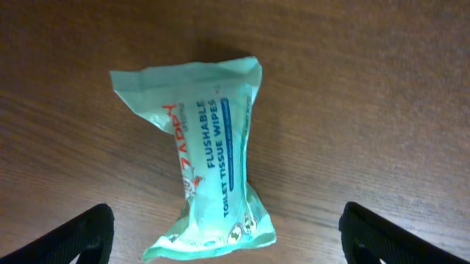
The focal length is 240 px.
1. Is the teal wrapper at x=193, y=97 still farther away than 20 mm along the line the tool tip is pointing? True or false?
true
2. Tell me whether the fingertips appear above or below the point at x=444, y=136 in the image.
below
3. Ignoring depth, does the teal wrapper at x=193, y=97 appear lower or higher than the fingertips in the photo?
higher
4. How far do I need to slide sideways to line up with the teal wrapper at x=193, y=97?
2 cm left
